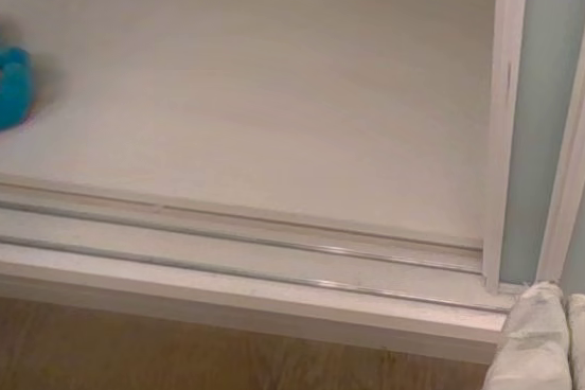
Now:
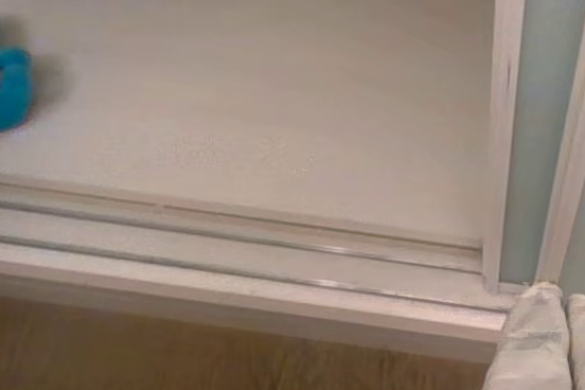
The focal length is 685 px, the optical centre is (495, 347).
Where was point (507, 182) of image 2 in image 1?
[507, 183]
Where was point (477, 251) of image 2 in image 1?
[477, 252]
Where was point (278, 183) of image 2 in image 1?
[277, 183]
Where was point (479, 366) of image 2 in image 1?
[479, 366]
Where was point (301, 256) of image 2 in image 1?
[301, 257]
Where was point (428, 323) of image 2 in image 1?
[428, 324]
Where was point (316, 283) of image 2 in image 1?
[316, 283]
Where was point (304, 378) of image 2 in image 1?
[304, 379]
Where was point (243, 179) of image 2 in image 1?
[242, 179]
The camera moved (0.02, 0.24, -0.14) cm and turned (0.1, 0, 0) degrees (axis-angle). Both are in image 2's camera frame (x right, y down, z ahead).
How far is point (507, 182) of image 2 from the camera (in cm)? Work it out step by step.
Match in image 1: (507, 183)
Lens distortion: small
Corrected for the turn = (507, 183) rotated by (-0.1, 0, 0) degrees = (507, 184)
Parallax in y = 184 - 182 = 2 px, too small to triangulate
Depth ≈ 52.6 cm
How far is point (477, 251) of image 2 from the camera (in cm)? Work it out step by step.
Match in image 1: (477, 252)
Lens distortion: small
Corrected for the turn = (477, 252) rotated by (-0.1, 0, 0) degrees = (477, 253)
Parallax in y = 253 - 251 = 2 px, too small to triangulate
Depth ≈ 70.9 cm
